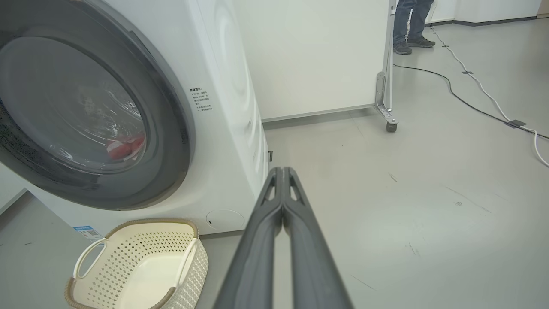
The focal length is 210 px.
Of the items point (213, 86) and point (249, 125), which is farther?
point (249, 125)

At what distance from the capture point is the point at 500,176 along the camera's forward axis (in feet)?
2.06

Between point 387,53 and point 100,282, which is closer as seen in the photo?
point 100,282

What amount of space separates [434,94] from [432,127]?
37.8 cm

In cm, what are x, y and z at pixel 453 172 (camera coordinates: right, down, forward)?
(59.7, 0.7, 67.5)

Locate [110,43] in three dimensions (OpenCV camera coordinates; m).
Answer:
(-0.243, -0.190, 0.304)

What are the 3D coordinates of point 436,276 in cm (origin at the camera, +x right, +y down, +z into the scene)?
(36.7, 23.9, 45.5)

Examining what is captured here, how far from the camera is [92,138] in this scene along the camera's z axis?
50.0 centimetres

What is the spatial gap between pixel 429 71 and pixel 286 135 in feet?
3.78

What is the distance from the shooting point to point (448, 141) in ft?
2.62

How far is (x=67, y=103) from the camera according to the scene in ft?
1.37

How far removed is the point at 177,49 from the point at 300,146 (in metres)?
0.69

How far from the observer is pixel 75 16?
27.8 cm

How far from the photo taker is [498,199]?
567 millimetres

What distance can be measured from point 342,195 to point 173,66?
58.3cm

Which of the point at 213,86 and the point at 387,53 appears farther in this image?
the point at 387,53

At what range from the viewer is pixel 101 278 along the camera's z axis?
516 mm

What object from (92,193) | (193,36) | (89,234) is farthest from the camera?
(89,234)

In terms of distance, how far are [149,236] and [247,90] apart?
1.681ft

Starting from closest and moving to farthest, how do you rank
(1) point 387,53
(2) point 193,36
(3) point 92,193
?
(2) point 193,36 < (3) point 92,193 < (1) point 387,53

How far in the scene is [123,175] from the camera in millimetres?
481

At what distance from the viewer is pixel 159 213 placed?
0.57 meters

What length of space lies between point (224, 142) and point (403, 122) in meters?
0.89
